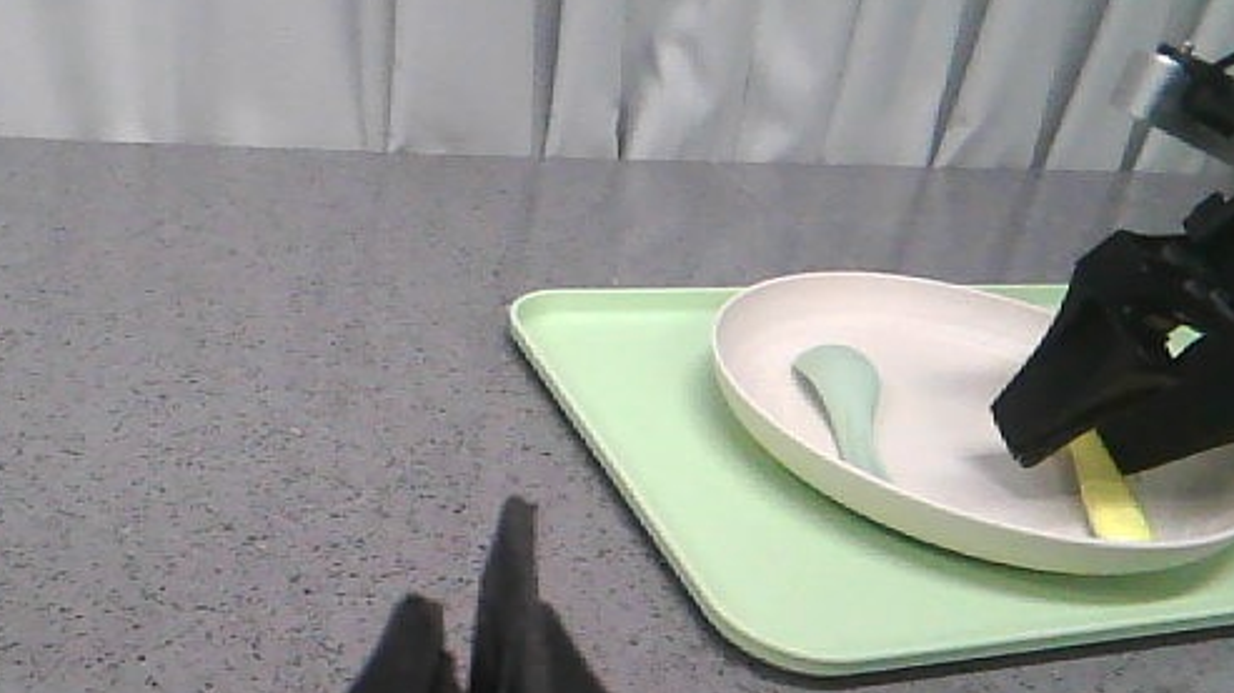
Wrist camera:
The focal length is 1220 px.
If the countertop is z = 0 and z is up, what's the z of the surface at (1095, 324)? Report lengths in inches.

3.3

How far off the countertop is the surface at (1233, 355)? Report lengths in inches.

3.2

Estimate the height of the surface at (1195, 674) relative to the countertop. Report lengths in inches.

0.0

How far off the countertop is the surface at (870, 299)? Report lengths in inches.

0.9

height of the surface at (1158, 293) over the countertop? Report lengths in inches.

4.1

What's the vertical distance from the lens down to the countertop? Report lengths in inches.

9.7

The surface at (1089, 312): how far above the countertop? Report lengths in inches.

3.4

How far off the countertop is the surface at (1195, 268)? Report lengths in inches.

4.5

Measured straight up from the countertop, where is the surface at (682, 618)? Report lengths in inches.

0.0

